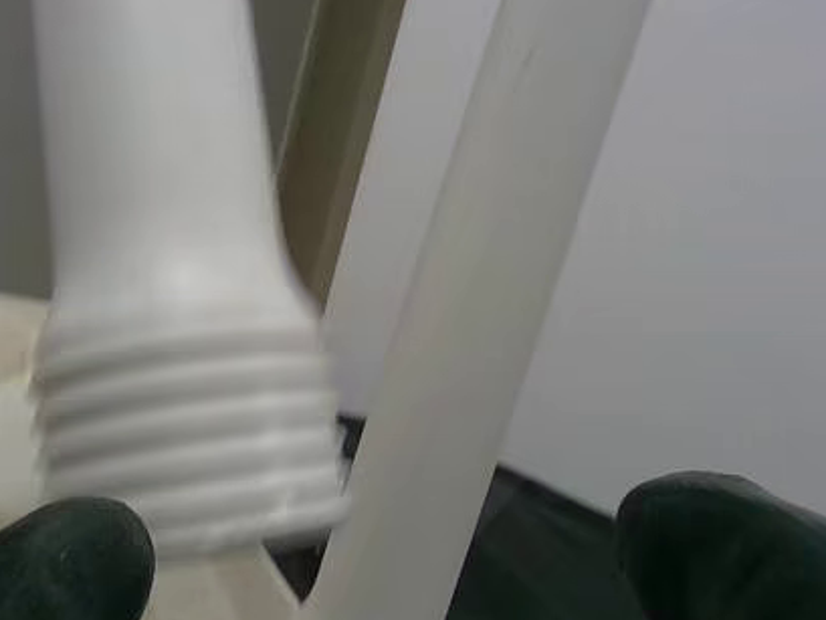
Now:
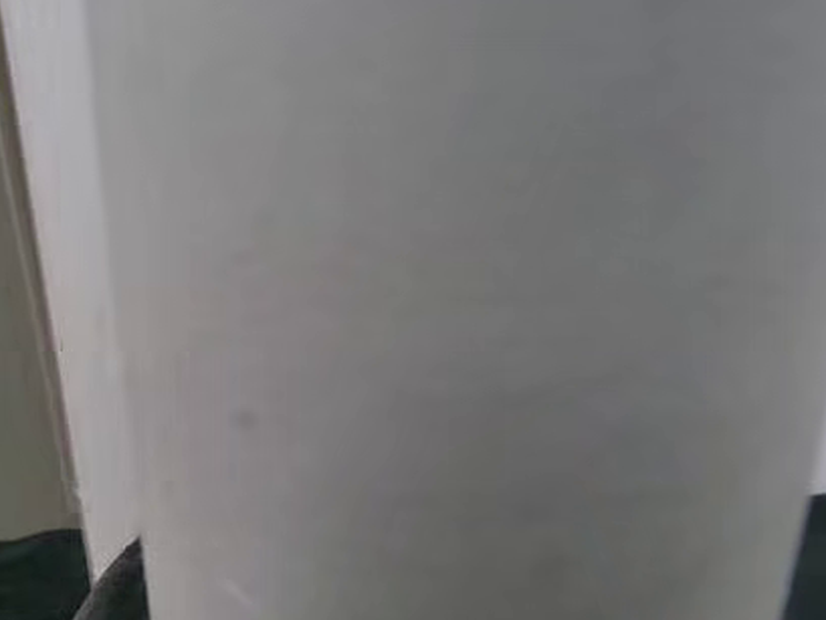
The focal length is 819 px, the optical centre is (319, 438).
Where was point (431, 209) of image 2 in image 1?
out of view
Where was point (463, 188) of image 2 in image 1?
out of view
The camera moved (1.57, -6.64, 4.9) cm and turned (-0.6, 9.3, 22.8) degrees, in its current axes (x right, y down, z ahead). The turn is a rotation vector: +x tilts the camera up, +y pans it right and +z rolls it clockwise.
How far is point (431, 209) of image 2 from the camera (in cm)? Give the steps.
Match in image 1: out of view, so can't triangulate
Depth ≈ 4.8 cm
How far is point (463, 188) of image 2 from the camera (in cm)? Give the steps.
Match in image 1: out of view, so can't triangulate
Depth ≈ 4.7 cm
